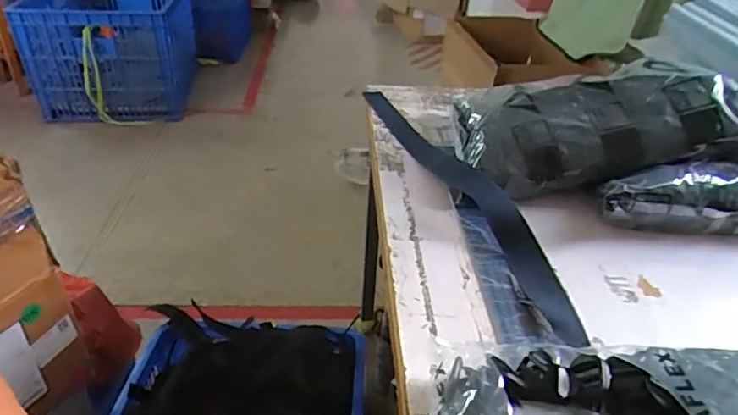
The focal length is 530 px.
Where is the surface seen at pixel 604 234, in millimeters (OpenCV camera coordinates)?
(277, 31, 625)

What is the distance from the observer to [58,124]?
2348mm

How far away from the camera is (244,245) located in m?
1.948

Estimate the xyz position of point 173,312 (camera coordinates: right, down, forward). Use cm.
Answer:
(-38.2, 20.6, 104.2)

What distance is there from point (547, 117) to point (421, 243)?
9.28 inches

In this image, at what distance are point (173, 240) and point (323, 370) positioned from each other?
4.352 ft

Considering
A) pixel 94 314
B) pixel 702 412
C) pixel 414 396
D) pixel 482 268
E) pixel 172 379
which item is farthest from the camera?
pixel 94 314

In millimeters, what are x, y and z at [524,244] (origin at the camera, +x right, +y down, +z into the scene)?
(168, 40, 577)

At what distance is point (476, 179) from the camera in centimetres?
65.3

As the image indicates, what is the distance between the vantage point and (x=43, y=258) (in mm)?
748

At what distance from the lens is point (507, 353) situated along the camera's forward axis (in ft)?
1.401

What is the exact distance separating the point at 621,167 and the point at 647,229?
7.8cm

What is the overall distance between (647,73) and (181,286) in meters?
1.325

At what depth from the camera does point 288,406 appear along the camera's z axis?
86.0 centimetres

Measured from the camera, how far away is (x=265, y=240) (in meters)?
1.914

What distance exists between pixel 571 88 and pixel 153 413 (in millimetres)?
832

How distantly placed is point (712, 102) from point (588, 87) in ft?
0.456

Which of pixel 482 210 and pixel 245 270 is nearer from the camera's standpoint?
pixel 482 210

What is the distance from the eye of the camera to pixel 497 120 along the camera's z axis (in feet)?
2.393

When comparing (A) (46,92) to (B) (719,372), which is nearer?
(B) (719,372)

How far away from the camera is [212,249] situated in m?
2.008

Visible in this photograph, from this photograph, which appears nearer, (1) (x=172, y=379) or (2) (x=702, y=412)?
(2) (x=702, y=412)

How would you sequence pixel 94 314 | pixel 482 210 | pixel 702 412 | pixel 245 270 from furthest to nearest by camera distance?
1. pixel 245 270
2. pixel 94 314
3. pixel 482 210
4. pixel 702 412
